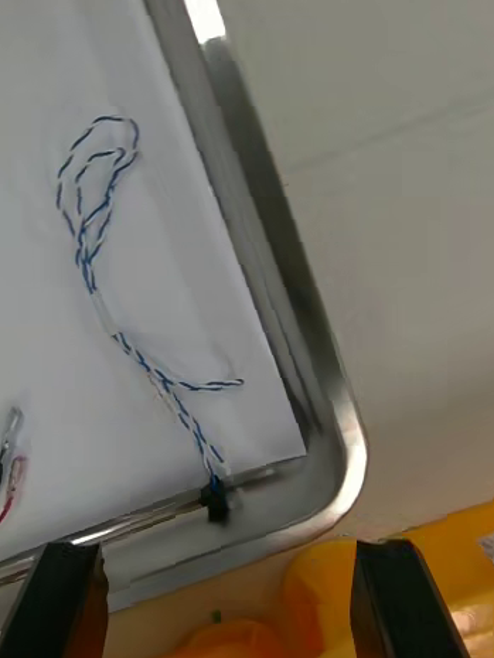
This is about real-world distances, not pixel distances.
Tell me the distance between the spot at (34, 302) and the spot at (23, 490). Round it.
0.09 m
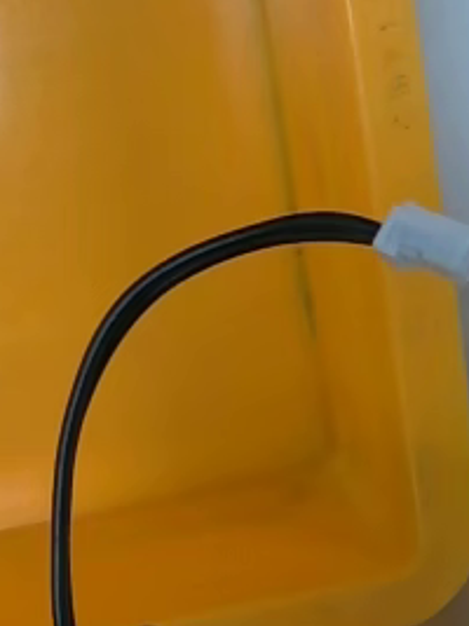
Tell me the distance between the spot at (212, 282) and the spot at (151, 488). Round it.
0.07 m
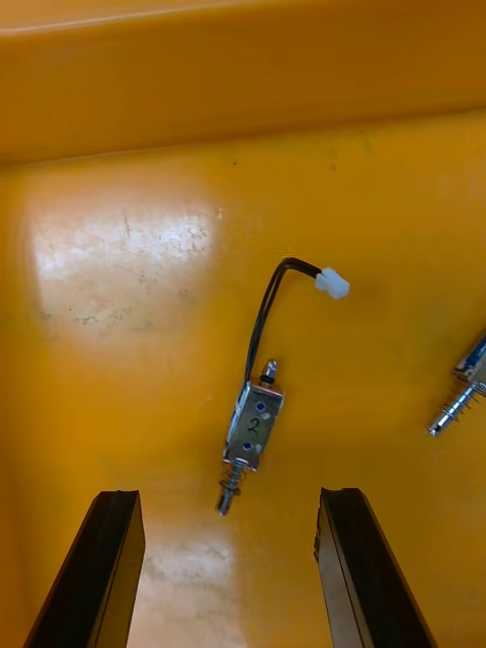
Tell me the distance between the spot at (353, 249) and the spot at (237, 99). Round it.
0.07 m
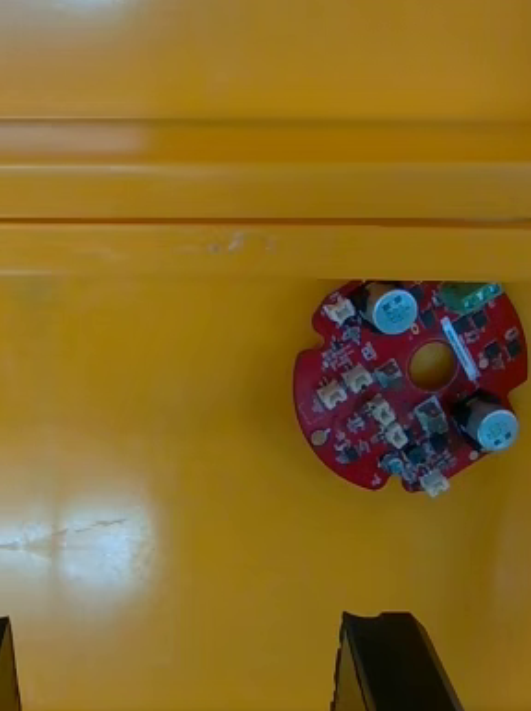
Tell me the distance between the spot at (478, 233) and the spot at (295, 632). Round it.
0.21 m
